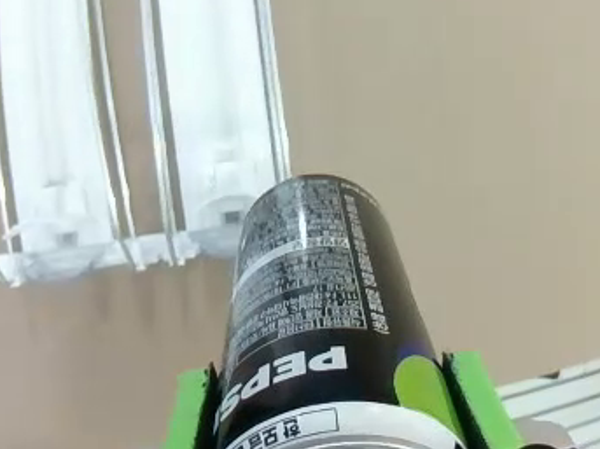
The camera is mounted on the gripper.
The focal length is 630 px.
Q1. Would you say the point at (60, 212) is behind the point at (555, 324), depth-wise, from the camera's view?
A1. No

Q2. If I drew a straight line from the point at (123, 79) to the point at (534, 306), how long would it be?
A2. Roughly 35.7 cm in a straight line.

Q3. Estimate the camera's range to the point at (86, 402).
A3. The camera is 44.6 cm from the point at (86, 402).

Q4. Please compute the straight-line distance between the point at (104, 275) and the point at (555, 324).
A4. Approximately 35.4 cm.

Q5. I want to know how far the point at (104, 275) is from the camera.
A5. Roughly 43.6 cm from the viewpoint.

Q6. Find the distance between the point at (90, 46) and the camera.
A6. Approximately 41.3 cm.

